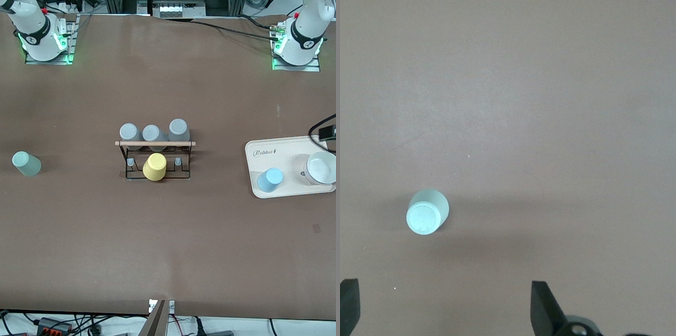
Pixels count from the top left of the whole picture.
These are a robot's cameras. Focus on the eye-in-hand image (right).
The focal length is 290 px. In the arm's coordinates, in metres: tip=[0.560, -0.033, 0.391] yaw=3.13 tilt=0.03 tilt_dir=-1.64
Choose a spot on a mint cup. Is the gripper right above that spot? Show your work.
Mint cup: pixel (426, 214)
Going straight down, the gripper lands at: (459, 196)
Offset right in the image ~ -0.052 m
Offset up in the image ~ -0.017 m
Image right, in the arm's axes = (cos(yaw), sin(yaw)) = (cos(3.13), sin(3.13)) = (-1.000, 0.012)
Image up, in the arm's axes = (-sin(yaw), cos(yaw)) = (-0.012, -1.000)
Move = offset right * image right + offset up * image up = -0.052 * (-1.000, 0.012) + (-0.017) * (-0.012, -1.000) = (0.052, 0.016) m
Target = tip + move = (0.560, -0.033) + (0.052, 0.016) = (0.612, -0.017) m
Length of the move = sqrt(0.052**2 + 0.016**2) = 0.054 m
Lined up (within 0.02 m)? 0.054 >= 0.02, so no
